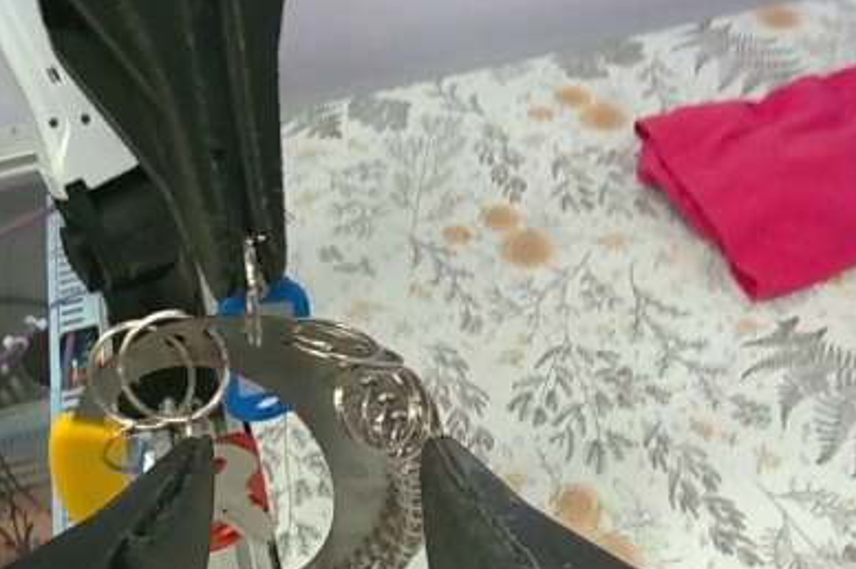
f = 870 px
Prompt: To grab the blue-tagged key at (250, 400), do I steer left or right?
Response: Left

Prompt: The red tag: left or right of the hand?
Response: Left

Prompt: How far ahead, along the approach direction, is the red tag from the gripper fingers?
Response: ~1.6 cm

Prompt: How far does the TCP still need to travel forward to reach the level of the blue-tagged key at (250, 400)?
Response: ~3.0 cm

